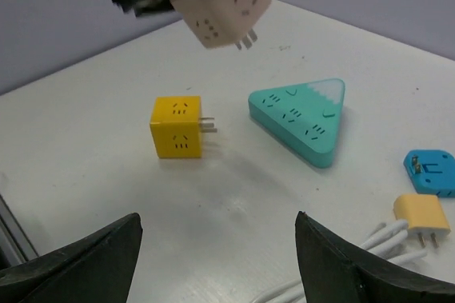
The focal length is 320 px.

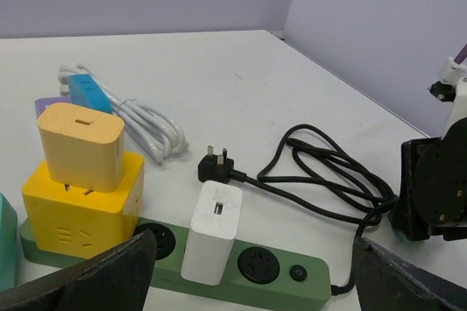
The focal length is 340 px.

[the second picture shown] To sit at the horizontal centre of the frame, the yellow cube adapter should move right.
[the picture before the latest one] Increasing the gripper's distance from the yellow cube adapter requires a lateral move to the left.
